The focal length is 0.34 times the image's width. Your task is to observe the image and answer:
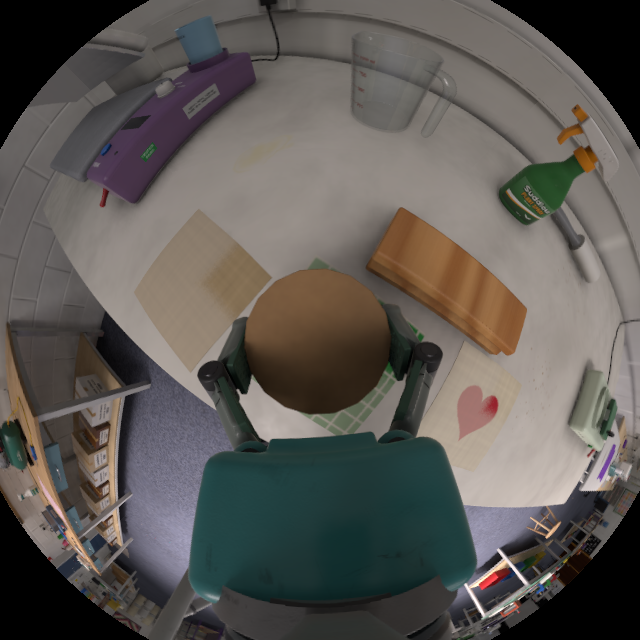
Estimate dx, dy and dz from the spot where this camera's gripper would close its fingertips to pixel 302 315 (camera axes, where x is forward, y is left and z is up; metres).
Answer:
(-0.020, 0.008, 0.010)

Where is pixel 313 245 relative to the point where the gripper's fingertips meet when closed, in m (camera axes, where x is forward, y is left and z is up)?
(0.093, 0.005, 0.088)

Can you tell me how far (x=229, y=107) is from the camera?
0.801ft

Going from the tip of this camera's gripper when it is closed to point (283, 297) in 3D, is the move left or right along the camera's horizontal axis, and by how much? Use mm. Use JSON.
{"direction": "left", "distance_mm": 18}

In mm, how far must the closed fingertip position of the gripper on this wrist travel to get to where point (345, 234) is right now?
141

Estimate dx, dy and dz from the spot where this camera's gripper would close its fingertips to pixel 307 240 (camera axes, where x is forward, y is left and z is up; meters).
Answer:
(0.093, 0.012, 0.095)

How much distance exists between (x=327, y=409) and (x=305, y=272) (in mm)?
77

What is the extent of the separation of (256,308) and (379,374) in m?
0.077

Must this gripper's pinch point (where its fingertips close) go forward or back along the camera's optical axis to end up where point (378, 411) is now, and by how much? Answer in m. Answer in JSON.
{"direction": "forward", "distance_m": 0.084}

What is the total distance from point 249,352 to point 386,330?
76 mm

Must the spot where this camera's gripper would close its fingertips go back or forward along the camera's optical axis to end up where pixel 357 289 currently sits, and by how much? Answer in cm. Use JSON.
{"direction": "back", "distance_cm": 2.0}

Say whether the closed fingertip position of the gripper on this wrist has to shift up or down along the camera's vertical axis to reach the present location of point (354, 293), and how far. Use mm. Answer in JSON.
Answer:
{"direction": "up", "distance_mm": 21}

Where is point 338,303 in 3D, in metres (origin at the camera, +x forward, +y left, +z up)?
(0.116, -0.010, 0.009)

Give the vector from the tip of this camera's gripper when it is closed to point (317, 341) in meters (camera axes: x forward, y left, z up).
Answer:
(-0.021, 0.000, -0.004)

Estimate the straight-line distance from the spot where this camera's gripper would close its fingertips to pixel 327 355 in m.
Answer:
0.025

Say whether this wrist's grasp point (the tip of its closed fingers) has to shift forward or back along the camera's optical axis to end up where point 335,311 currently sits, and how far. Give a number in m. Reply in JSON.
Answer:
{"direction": "back", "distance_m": 0.020}

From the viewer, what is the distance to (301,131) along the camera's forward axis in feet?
0.780

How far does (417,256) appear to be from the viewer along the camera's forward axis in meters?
0.182

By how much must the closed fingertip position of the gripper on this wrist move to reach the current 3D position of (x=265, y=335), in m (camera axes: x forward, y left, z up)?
(-0.020, 0.028, -0.001)

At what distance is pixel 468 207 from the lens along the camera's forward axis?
0.757ft
